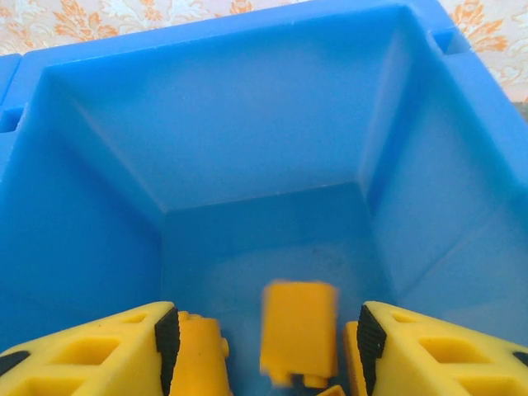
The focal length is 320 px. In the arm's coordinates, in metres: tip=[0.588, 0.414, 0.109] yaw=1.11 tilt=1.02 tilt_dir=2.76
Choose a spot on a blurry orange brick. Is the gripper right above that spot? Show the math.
Blurry orange brick: at (299, 331)
Going straight down, the gripper lands at: (285, 344)
Gap right in the image ~ 0.006 m
Gap up in the image ~ 0.005 m
Image right, in the arm's axes = (cos(yaw), sin(yaw)) = (cos(1.11), sin(1.11)) = (0.445, 0.896)
Image up, in the arm's axes = (-sin(yaw), cos(yaw)) = (-0.896, 0.445)
Move = gap right * image right + gap up * image up = 0.006 * (0.445, 0.896) + 0.005 * (-0.896, 0.445) = (-0.002, 0.008) m
Goal = tip + move = (0.588, 0.414) + (-0.002, 0.008) = (0.586, 0.422) m
Distance to move = sqrt((-0.002)**2 + 0.008**2) = 0.008 m
Lined up (within 0.02 m)? 0.008 < 0.02, so yes
